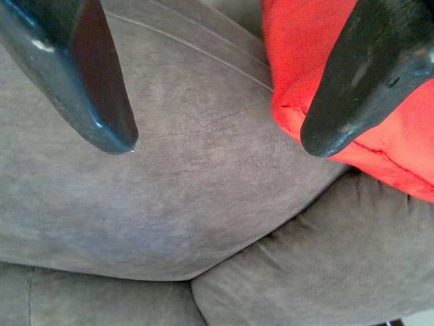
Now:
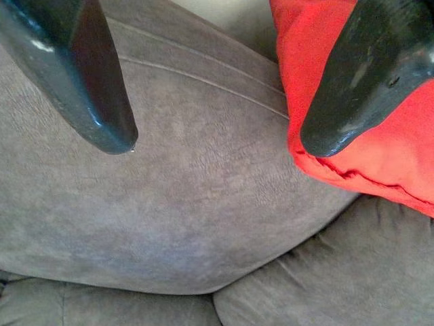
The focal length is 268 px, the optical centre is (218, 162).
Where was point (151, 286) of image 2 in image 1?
[126, 271]
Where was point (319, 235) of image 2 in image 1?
[299, 216]
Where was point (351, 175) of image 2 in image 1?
hidden
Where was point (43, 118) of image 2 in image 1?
[5, 70]
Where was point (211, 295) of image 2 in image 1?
[189, 281]
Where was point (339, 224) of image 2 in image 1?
[319, 204]
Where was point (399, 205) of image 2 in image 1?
[378, 183]
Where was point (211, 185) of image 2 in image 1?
[191, 157]
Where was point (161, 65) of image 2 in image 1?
[140, 22]
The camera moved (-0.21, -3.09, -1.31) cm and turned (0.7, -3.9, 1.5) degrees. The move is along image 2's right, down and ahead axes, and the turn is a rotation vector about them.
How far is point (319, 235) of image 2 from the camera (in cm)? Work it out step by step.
In image 1: (299, 216)
Lens distortion: small
Corrected for the turn = (299, 216) rotated by (-0.7, 3.9, -1.5) degrees = (321, 218)
Shift in y = 218 - 235 = -17 px
Pixels from centre = 218 - 162 = 56 px
Depth = (focal length · move down - pixels from centre · move ahead) / shift = (268 · (-3.09) - 56 · (-1.31)) / (-17) = (-828.12 - (-73.36)) / (-17) = -754.76 / (-17) = 44.4 cm
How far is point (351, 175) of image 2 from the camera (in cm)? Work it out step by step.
In image 1: hidden, so can't triangulate
Estimated depth ≈ 20.7 cm
